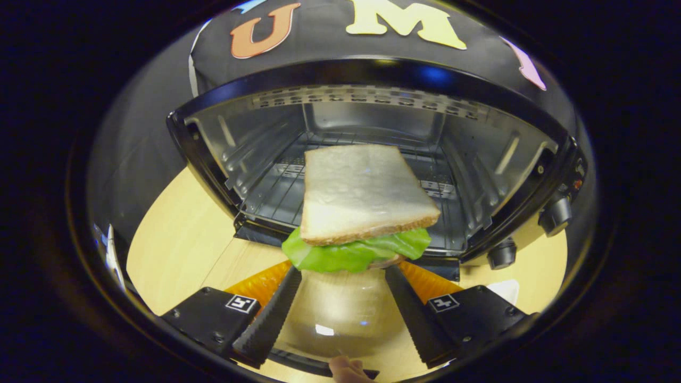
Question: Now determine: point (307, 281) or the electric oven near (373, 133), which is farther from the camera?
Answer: electric oven near (373, 133)

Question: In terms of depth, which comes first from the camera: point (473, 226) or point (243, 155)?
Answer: point (473, 226)

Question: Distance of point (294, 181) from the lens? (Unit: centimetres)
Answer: 23.9

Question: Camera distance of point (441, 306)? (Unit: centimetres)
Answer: 5.6

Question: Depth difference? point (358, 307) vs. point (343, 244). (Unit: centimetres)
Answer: 2.9

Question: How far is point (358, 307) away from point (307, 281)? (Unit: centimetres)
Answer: 6.5

